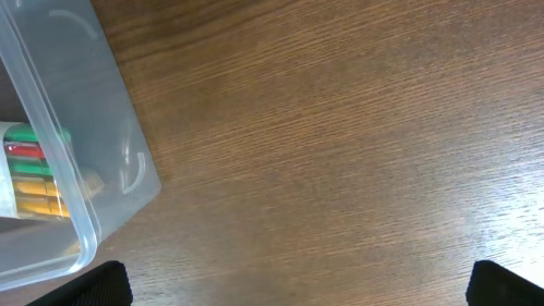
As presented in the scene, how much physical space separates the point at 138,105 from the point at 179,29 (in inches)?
2.59

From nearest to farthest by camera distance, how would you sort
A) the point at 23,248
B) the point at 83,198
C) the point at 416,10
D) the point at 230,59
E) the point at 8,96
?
the point at 83,198 → the point at 416,10 → the point at 230,59 → the point at 8,96 → the point at 23,248

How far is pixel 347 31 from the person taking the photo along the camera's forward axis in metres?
0.234

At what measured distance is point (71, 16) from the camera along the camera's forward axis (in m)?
0.237

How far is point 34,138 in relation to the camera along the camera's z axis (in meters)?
0.259

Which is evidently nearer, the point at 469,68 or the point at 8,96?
the point at 469,68

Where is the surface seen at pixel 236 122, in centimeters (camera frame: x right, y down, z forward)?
(-2.6, -2.3, 26.5)

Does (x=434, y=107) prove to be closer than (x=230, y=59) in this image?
Yes

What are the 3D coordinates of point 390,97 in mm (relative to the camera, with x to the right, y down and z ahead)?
(82, -38, 238)

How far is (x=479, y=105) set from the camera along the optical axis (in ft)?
0.746

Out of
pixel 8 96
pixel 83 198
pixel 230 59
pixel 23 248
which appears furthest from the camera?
pixel 23 248

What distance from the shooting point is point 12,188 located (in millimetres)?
260

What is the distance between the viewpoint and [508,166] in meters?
0.232

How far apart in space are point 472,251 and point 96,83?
11.40 inches

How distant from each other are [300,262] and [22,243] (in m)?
0.248

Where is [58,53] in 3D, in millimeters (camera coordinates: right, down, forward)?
(-123, -58, 211)

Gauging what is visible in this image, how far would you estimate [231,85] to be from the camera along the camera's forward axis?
0.849 ft

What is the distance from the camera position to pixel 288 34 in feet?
0.795

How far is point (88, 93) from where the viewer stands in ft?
0.752

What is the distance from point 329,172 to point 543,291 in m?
0.190

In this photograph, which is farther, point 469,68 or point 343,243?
point 343,243

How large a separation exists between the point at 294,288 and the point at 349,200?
88mm

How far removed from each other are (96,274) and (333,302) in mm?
236
